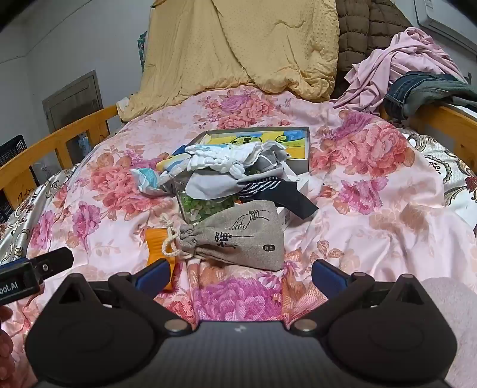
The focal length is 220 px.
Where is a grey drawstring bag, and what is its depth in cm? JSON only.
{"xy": [238, 239], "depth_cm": 26.3}
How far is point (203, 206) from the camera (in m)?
0.362
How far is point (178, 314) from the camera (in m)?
0.231
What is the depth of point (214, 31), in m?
0.929
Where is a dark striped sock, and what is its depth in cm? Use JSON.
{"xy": [268, 186], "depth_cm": 32.9}
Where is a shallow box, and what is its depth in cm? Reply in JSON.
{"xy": [298, 134], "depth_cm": 62.7}
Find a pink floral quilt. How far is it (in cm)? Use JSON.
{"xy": [373, 227], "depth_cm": 28.0}
